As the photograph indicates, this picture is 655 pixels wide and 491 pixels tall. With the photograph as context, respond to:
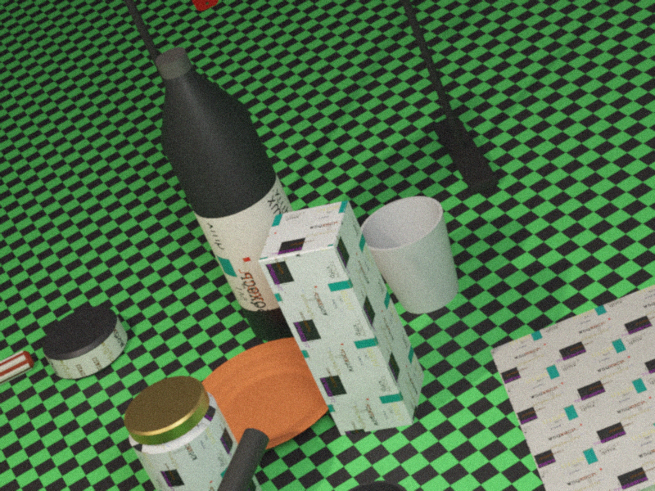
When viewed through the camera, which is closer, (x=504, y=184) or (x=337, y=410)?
(x=337, y=410)

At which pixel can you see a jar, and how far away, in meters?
(181, 435), 1.497 meters

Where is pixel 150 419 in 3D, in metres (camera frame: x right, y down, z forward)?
(-0.148, 0.146, 1.510)

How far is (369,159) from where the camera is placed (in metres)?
2.020

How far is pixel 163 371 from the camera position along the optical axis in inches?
71.82

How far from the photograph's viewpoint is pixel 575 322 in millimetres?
1620

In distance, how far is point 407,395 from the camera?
1607 mm

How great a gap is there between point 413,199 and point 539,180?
0.177 meters

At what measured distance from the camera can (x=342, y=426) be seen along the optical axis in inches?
64.02

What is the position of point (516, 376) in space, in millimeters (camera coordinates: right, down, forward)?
(166, 116, 1589)

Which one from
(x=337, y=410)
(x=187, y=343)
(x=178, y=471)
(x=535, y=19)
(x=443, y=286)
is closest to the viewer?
(x=178, y=471)

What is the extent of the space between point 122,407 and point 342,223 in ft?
1.270

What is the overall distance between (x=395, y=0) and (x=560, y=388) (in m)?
0.899

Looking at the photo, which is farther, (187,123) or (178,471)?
(187,123)

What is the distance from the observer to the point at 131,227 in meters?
2.093

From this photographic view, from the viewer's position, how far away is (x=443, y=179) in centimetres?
192.8

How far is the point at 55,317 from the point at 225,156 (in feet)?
1.335

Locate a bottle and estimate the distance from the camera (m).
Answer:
(224,183), 1.691 m

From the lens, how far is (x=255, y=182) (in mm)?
1704
